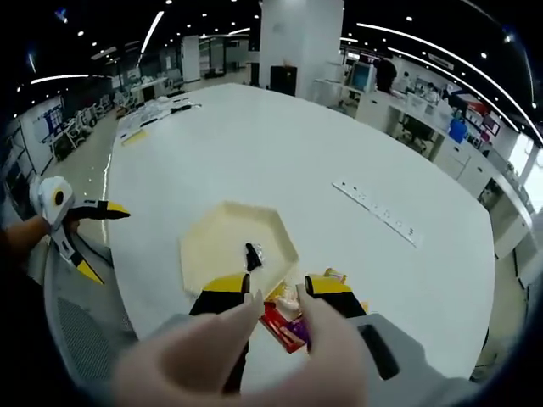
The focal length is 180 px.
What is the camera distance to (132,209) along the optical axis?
0.367 m

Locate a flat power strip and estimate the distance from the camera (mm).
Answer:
[377, 212], 397 mm

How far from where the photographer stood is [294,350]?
19.8 centimetres

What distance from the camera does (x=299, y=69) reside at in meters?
2.129

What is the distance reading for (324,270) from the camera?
0.298 meters

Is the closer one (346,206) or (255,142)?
(346,206)

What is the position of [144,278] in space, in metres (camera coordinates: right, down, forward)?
(-0.251, 0.150, 0.253)

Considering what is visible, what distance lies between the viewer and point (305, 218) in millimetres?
380

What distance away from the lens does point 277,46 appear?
2065mm

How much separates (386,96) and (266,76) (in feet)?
6.359

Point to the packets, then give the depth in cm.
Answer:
[288, 320], 22.7 cm

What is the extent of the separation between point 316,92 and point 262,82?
0.957 meters

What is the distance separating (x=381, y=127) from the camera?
1.795 metres

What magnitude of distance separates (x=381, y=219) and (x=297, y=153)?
1.069ft

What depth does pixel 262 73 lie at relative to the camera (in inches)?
100.08

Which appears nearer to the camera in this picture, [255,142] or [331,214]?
[331,214]

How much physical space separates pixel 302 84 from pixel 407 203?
2.559 meters

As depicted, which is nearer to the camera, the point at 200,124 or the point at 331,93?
the point at 200,124

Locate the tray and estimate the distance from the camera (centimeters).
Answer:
(212, 246), 31.6 centimeters

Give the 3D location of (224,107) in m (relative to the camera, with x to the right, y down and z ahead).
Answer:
(-0.290, -0.529, 0.897)
